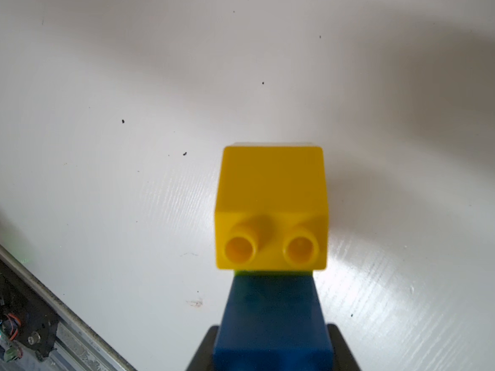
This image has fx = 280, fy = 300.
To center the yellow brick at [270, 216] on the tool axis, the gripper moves 0.004 m to the left and 0.042 m up.
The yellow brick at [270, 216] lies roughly 0.043 m from the fingertips.
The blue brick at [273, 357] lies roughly 0.026 m from the fingertips.
